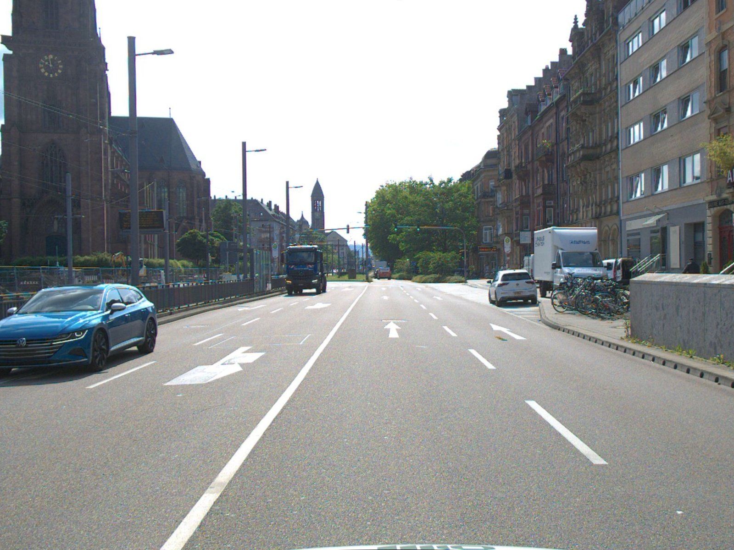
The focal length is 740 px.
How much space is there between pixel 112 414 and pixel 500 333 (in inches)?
479

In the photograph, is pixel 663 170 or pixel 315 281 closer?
pixel 663 170

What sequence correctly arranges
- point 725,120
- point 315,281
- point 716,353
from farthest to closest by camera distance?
1. point 315,281
2. point 725,120
3. point 716,353

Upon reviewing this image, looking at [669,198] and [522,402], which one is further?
[669,198]

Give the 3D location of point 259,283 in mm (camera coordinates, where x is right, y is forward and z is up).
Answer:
(-6918, 48195, -532)

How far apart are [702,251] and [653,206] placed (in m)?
7.64

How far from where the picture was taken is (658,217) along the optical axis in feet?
142

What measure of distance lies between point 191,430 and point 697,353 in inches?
352

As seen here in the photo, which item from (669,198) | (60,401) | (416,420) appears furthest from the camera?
(669,198)

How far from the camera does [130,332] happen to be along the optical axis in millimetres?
14299

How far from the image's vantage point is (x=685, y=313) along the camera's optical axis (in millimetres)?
13123

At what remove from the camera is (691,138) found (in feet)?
127

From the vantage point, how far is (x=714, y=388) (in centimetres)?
1012

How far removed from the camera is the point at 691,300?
12.8m

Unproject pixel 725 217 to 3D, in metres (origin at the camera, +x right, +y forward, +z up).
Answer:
(16.49, 33.38, 2.54)

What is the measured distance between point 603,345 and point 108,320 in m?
10.2

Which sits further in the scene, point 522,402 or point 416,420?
point 522,402

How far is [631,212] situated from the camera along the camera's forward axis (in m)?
48.0

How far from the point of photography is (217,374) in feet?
39.3

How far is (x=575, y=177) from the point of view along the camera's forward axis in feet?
195

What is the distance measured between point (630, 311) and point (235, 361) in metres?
8.56

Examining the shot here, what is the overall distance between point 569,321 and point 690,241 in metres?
22.1

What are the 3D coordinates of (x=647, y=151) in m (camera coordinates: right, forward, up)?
(17.23, 44.87, 7.24)
